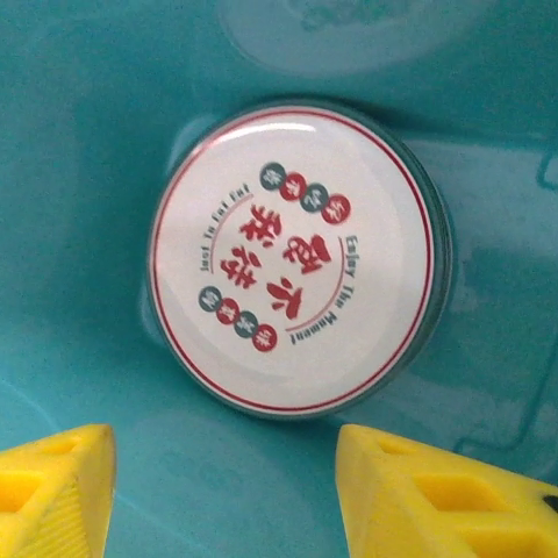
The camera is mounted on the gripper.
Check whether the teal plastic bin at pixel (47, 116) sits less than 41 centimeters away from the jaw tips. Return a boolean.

True

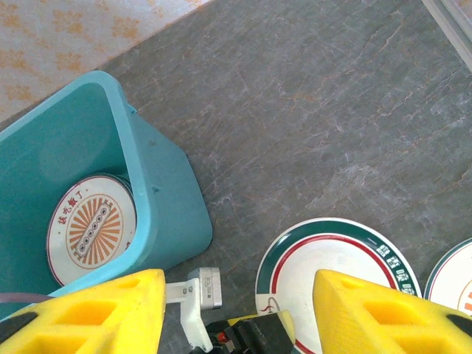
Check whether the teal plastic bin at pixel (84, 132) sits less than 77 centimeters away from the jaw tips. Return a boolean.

True

